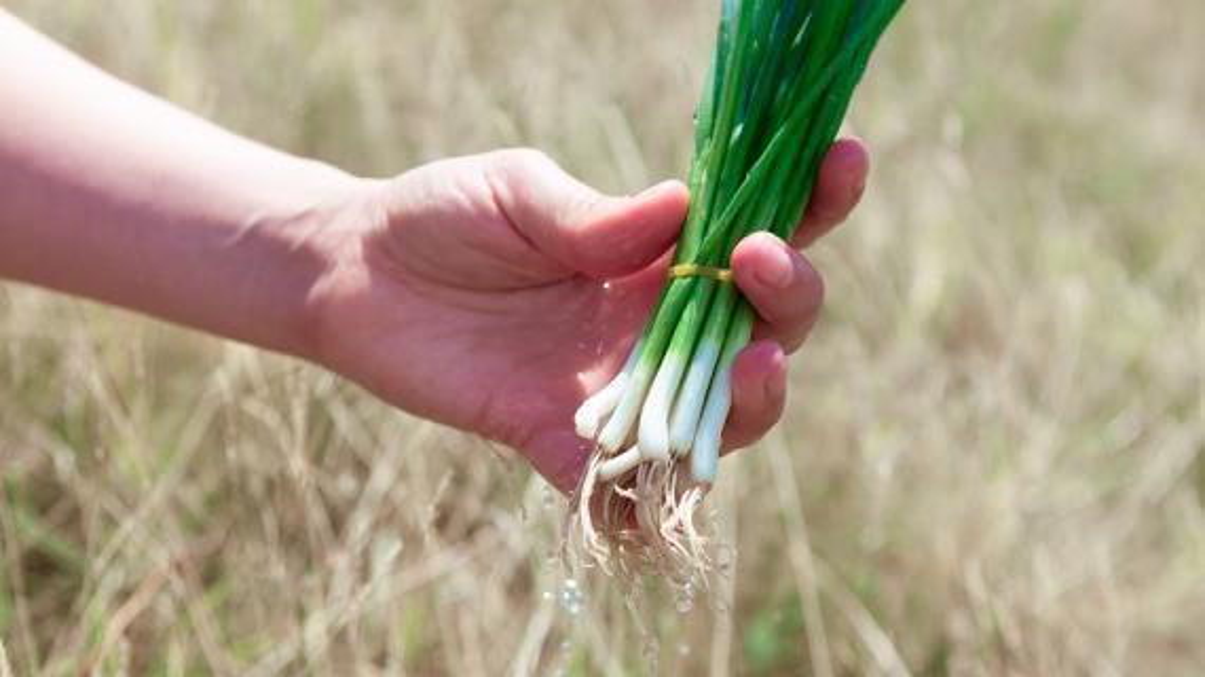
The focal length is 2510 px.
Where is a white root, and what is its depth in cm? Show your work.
Pixel: (711, 428)
Edge pixels: (700, 481), (726, 369)
Span in the image = √((726 − 700)² + (481 − 369)²) = 115 px
Real span ≈ 3.0 cm
Distance = focal length × real span / span in the image = 2510 × 3.0 / 115 = 65.5 cm
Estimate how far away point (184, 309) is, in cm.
77.9
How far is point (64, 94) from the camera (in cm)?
76.2
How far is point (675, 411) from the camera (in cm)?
65.7
